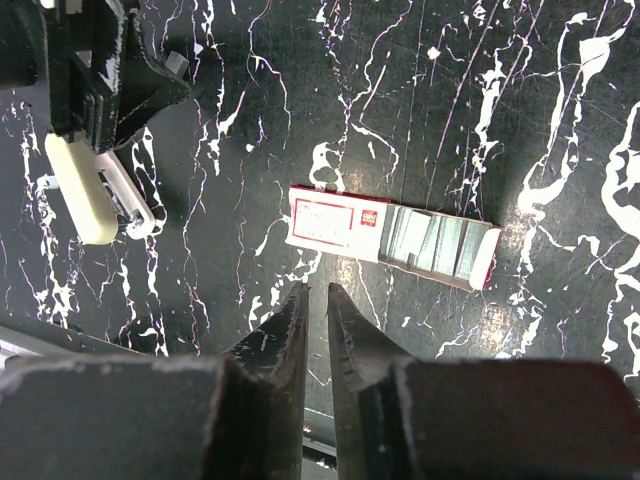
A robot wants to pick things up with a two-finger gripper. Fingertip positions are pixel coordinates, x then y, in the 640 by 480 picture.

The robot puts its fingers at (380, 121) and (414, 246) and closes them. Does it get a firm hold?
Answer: No

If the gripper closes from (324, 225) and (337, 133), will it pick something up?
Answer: No

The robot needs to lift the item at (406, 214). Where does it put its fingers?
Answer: [[377, 276], [394, 184]]

